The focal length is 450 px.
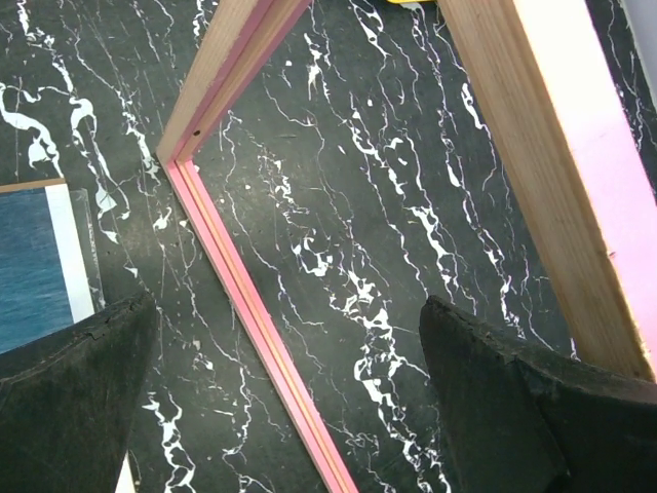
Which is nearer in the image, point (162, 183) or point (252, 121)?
point (162, 183)

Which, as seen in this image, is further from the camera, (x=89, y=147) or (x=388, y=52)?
(x=388, y=52)

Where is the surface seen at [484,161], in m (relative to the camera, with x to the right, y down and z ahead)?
(0.172, -0.094, 0.509)

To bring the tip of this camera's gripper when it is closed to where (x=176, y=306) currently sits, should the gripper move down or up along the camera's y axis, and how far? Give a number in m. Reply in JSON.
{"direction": "down", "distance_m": 0.032}

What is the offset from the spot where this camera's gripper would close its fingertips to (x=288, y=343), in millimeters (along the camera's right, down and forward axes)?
(-23, 71, 263)

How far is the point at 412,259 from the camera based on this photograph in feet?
1.534

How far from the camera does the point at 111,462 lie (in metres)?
0.109

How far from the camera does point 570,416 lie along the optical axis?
0.072 meters

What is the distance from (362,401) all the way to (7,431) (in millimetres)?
402

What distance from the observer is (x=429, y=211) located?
47.8 cm

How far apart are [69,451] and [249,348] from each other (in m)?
0.314

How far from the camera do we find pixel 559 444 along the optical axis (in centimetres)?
7.5

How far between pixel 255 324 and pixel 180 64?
0.237 m

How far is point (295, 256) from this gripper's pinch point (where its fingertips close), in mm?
269

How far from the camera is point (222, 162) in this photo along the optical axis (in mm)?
391

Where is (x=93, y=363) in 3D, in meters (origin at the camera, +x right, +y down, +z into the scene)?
(-0.055, 0.027, 0.099)

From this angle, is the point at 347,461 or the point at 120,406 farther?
the point at 347,461

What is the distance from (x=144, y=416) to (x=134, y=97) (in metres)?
0.269

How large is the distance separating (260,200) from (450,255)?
0.706ft

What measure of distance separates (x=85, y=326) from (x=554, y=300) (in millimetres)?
550

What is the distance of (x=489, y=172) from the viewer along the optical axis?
0.511 m

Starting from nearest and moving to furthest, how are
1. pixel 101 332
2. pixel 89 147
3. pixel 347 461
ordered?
pixel 101 332 < pixel 89 147 < pixel 347 461

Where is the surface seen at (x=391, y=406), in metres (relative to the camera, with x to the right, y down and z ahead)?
(0.063, 0.162, 0.454)

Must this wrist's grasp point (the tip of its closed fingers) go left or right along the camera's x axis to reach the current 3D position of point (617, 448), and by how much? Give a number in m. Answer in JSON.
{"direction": "right", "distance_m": 0.053}

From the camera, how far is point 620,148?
10.2 cm

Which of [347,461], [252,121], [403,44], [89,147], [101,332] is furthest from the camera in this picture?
[403,44]

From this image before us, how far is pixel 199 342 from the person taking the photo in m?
0.380
